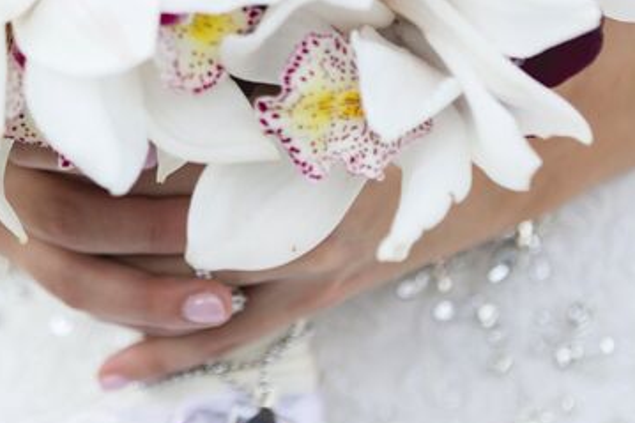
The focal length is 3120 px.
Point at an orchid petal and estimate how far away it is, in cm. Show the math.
Pixel: (264, 215)
Endpoints: (188, 232), (359, 190)
Size in the image = √((359 - 188)² + (232 - 190)²) = 176 px
True size ≈ 4.5 cm
Depth = focal length · true size / size in the image = 3120 · 4.5 / 176 = 79.8 cm
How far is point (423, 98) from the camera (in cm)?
74.8
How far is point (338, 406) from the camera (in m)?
0.977
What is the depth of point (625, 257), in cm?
97.9
